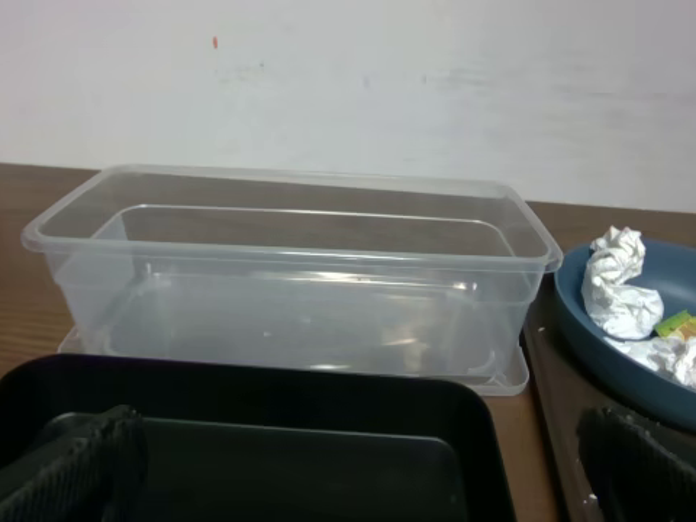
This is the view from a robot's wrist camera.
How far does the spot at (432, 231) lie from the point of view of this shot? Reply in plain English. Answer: The distance between the camera and the spot at (432, 231) comes out to 0.40 m.
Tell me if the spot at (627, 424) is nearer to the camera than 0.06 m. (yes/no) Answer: No.
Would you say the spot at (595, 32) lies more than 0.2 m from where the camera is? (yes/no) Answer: Yes.
